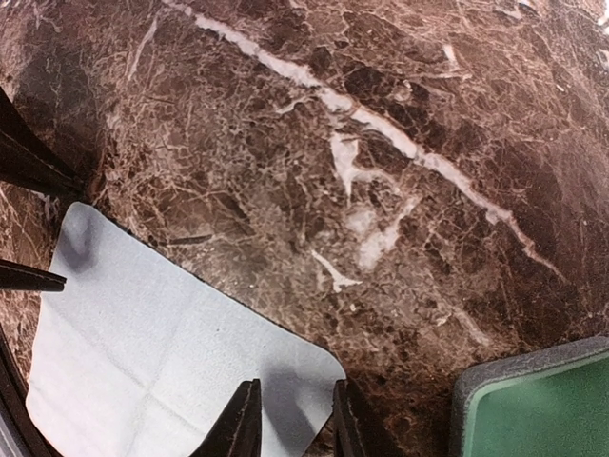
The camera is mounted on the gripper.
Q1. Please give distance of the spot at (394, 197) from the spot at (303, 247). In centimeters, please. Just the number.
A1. 3.2

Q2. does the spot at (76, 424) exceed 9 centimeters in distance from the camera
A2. yes

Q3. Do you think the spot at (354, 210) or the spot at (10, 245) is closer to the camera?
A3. spot at (354, 210)

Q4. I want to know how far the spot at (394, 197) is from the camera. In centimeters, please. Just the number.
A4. 9.7

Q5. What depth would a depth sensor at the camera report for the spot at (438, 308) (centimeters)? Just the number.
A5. 9.2

